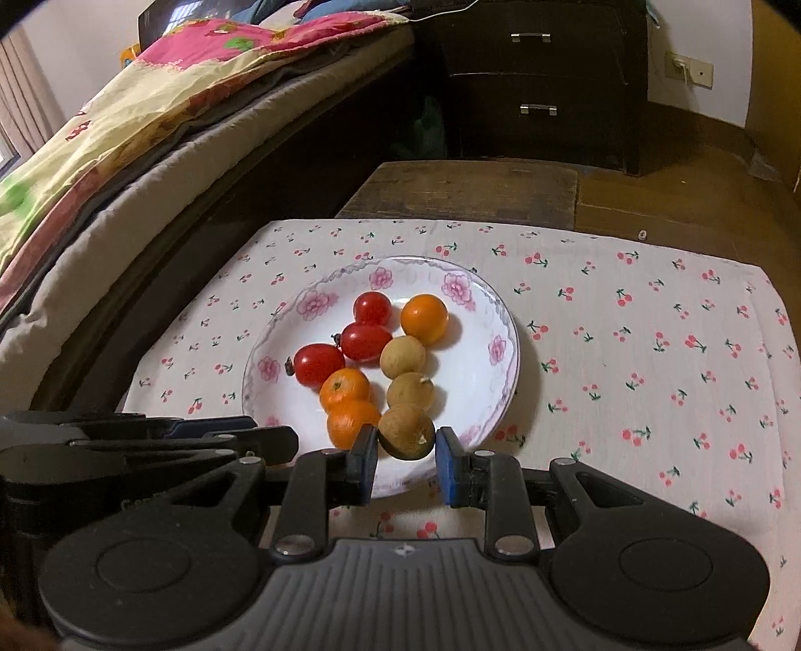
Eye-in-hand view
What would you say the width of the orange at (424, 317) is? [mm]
~32 mm
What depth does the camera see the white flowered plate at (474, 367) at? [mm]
~238 mm
